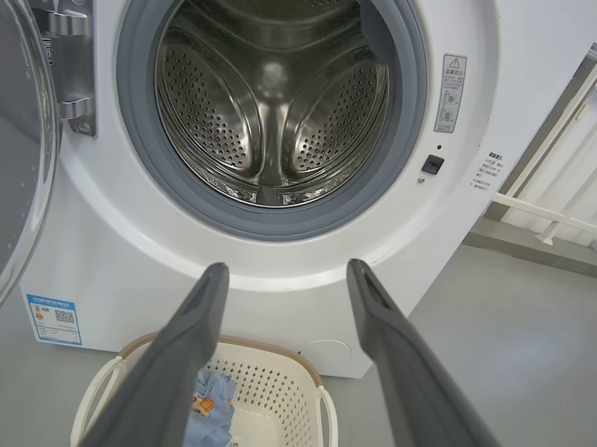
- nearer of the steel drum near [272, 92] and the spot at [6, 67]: The spot at [6, 67]
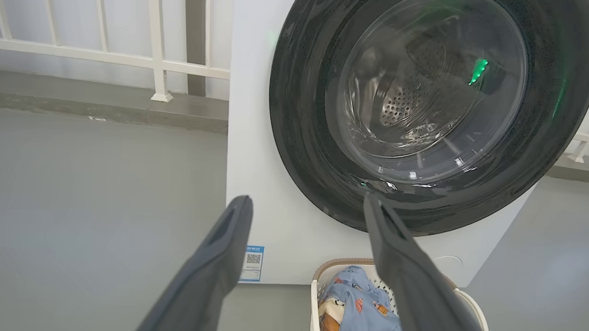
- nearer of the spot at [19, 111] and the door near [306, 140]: The door near [306, 140]
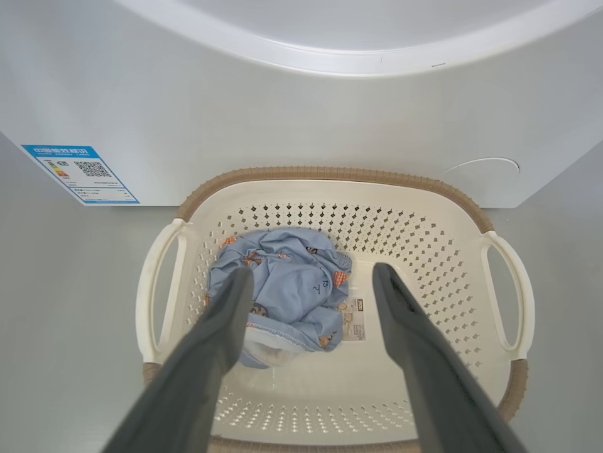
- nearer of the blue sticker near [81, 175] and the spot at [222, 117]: The spot at [222, 117]
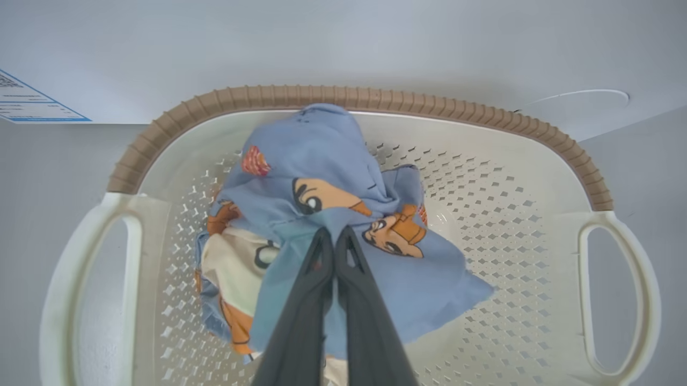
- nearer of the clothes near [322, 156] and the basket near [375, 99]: The clothes
